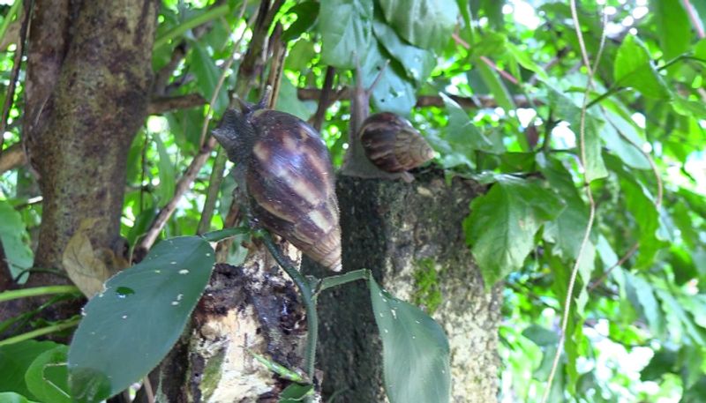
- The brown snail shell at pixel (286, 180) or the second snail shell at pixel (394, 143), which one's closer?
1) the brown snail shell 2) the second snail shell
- 1
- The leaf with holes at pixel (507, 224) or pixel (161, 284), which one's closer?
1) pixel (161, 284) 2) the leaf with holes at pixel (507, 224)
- 1
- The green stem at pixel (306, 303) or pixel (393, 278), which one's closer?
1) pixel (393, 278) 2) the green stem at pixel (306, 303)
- 2
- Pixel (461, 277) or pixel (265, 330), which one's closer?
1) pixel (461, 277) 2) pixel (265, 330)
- 2
